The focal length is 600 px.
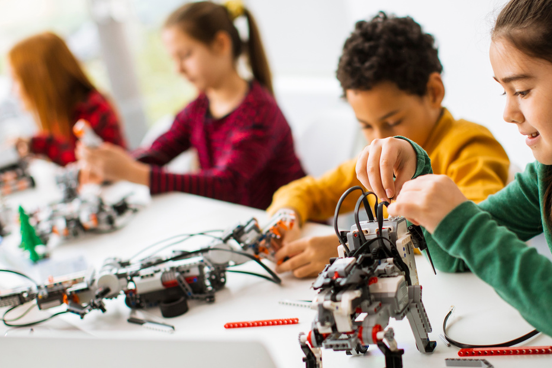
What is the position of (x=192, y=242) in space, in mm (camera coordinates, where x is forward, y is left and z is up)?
(1542, 212, -149)

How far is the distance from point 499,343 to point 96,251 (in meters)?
1.13

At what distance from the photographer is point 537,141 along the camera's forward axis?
3.00 feet

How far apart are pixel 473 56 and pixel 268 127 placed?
0.86 m

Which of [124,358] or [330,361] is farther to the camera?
[330,361]

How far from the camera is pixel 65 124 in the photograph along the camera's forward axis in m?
2.61

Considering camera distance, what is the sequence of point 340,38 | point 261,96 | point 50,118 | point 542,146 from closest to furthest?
1. point 542,146
2. point 261,96
3. point 50,118
4. point 340,38

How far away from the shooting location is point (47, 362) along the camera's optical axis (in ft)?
2.28

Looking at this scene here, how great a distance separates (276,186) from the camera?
216 cm

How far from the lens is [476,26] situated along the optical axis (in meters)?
2.18

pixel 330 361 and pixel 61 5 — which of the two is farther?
pixel 61 5

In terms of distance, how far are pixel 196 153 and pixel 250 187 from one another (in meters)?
0.47

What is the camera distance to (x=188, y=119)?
7.84 ft

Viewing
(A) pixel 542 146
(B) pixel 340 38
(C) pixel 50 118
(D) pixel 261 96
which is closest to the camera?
(A) pixel 542 146

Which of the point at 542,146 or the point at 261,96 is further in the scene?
the point at 261,96

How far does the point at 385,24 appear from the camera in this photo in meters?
1.54

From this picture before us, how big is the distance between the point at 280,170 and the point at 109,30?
7.49 feet

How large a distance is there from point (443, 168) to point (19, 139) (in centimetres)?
190

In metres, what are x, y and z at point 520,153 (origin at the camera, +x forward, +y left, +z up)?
(2.20, -0.92, 0.12)

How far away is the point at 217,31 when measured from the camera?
219cm

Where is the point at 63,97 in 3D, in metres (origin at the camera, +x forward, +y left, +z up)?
(2.60, 0.89, 0.36)

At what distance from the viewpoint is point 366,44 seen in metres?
1.50

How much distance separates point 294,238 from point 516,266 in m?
0.73
